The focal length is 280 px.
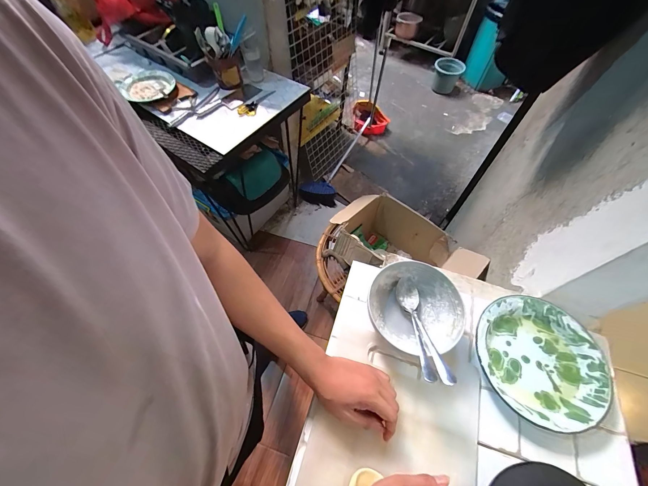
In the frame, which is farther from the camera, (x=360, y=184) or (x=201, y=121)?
(x=360, y=184)

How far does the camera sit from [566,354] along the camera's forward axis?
50.1 cm

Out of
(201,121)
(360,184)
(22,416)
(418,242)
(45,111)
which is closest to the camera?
(22,416)

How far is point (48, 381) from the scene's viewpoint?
16.2 centimetres

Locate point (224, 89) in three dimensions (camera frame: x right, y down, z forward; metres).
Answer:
(-0.415, -0.638, 1.156)

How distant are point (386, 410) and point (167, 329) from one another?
0.33 meters

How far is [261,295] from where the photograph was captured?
42.3 centimetres

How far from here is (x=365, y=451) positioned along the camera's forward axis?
1.385ft

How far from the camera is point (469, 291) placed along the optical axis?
22.53 inches

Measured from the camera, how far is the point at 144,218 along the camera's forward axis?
227 millimetres

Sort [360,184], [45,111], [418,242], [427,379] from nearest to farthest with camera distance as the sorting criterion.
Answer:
1. [45,111]
2. [427,379]
3. [418,242]
4. [360,184]

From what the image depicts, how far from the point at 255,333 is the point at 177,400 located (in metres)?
0.17

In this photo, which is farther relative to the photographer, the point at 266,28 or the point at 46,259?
the point at 266,28

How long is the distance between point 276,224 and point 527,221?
4.222 ft

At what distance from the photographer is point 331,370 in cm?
42.9

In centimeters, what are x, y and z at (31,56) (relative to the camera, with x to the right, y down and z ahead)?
(-17.7, -11.3, 16.8)

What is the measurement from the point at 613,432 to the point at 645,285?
0.790 feet

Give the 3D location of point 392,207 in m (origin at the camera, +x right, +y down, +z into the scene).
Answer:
(0.255, -0.132, 1.036)

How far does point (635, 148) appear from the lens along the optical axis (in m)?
0.44

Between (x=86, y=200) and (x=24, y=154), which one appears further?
(x=86, y=200)

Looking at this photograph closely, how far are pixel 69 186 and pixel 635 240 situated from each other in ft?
2.10

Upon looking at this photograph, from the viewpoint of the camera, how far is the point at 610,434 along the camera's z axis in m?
0.44

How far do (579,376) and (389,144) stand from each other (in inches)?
74.05
